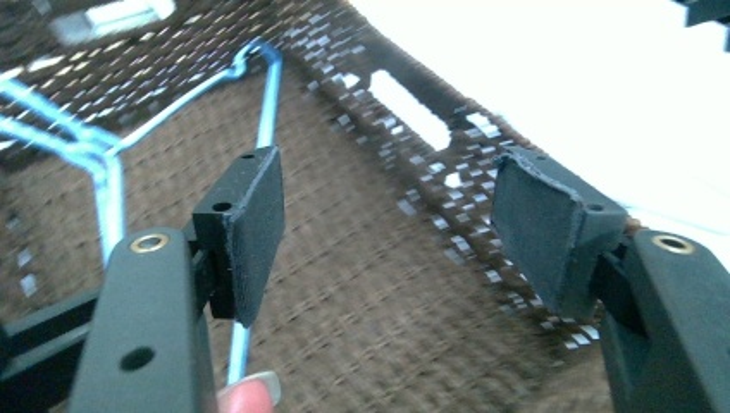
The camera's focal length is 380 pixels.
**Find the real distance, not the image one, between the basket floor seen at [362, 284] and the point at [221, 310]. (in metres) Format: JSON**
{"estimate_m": 0.178}

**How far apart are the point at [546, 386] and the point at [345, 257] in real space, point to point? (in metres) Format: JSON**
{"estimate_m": 0.150}

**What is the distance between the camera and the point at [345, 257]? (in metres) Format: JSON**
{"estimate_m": 0.269}

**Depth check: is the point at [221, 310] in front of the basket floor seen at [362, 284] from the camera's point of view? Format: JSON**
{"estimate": true}

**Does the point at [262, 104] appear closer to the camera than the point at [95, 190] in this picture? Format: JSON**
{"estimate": false}

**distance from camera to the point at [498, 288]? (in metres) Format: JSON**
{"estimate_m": 0.260}

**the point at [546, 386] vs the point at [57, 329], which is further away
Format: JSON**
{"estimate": "point at [546, 386]"}

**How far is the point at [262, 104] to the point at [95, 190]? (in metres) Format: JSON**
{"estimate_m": 0.151}

